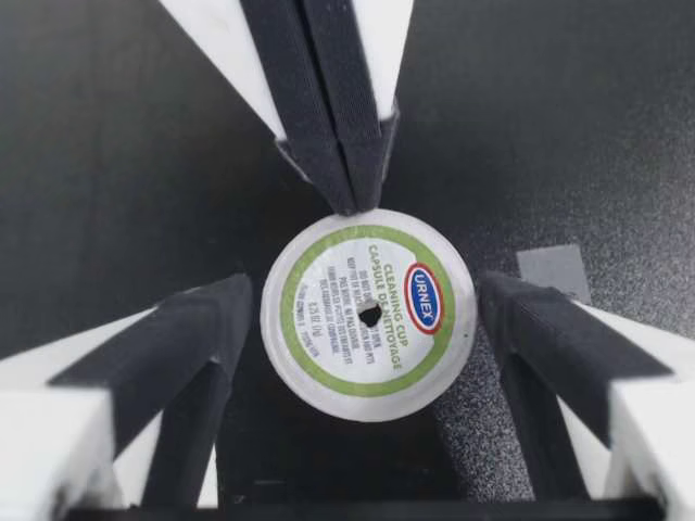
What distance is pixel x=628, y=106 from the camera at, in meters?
0.211 m
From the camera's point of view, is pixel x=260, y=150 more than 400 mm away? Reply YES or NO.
NO
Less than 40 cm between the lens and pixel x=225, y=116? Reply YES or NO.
YES
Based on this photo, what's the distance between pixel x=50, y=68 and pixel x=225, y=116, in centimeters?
5.9 cm
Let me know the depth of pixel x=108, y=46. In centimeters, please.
22.0 cm
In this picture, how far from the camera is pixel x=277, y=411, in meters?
0.190 m
